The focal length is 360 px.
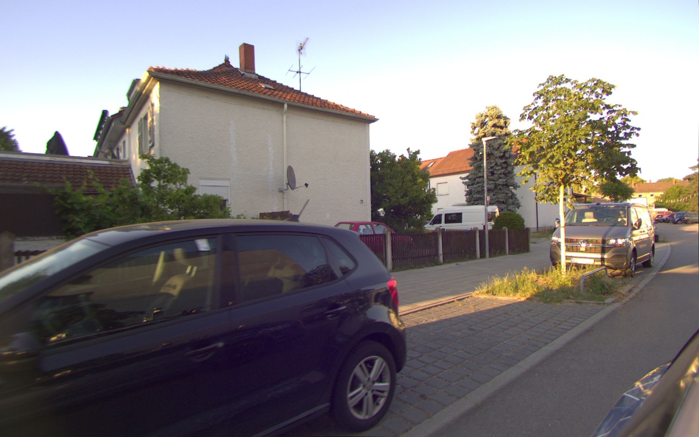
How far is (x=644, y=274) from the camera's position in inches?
372

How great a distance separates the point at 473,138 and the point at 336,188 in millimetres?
19155

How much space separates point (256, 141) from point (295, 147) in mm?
1565

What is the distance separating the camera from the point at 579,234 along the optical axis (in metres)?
9.67

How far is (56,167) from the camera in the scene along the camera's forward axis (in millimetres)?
13464

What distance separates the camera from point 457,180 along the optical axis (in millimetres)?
36533

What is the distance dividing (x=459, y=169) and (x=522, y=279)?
29.4 meters

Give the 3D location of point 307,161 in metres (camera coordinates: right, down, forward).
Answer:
(-1.44, -1.96, 13.98)

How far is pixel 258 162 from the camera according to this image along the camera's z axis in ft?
41.8

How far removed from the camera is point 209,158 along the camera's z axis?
11.7 m

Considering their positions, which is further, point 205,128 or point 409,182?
point 409,182

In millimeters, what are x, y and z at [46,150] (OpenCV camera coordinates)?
(-11900, -2442, 14396)

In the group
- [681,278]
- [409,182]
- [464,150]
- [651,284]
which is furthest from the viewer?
[464,150]

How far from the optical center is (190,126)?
11.4m

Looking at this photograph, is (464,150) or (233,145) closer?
(233,145)

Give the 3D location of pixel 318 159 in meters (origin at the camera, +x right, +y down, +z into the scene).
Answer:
(-1.07, -2.08, 14.30)

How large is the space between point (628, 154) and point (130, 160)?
17081mm

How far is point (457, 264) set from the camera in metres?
11.6

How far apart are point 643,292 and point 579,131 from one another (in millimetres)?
3380

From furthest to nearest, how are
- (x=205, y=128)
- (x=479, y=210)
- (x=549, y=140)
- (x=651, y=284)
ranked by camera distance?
1. (x=479, y=210)
2. (x=205, y=128)
3. (x=651, y=284)
4. (x=549, y=140)

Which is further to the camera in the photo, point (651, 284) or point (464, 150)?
point (464, 150)

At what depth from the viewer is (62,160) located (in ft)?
45.9

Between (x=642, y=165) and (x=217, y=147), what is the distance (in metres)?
11.1
